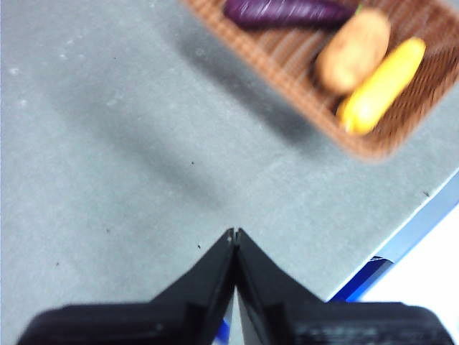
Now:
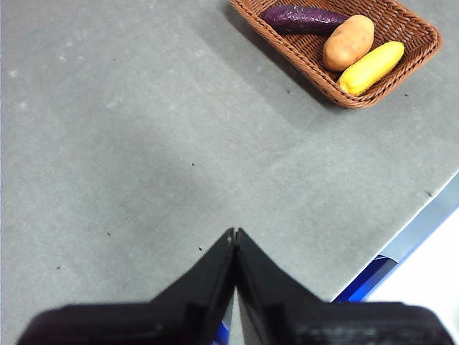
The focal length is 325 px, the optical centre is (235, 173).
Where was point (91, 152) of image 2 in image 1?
[91, 149]
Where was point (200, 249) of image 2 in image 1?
[199, 246]
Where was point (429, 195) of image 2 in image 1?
[427, 195]
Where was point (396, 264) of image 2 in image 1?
[391, 264]
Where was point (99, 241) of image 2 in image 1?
[98, 237]
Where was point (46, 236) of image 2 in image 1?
[46, 232]
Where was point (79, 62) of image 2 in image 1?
[80, 60]
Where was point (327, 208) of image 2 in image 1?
[325, 207]
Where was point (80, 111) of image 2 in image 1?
[81, 109]
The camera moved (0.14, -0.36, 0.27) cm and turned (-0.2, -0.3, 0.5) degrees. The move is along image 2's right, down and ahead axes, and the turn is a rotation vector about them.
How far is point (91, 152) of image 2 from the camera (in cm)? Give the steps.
In image 1: (91, 149)
Lens distortion: small
With the camera's turn undone = (91, 149) rotated by (0.2, 0.3, -0.5) degrees = (93, 149)
Disparity in y = 149 - 152 = -3 px, too small to triangulate
Depth ≈ 48.9 cm
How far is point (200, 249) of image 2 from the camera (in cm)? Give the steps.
In image 1: (199, 246)
Lens distortion: small
With the camera's turn undone = (199, 246) rotated by (0.2, 0.3, -0.5) degrees = (201, 245)
Disparity in y = 245 - 249 = -4 px, too small to triangulate
Depth ≈ 43.0 cm
